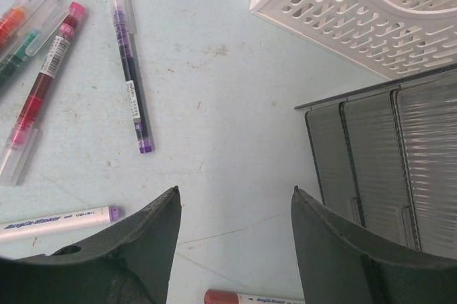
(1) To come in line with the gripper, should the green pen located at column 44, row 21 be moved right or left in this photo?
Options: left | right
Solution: right
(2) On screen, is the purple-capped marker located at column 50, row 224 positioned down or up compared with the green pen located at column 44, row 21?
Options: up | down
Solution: down
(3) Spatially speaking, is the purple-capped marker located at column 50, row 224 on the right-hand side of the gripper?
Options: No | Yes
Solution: No
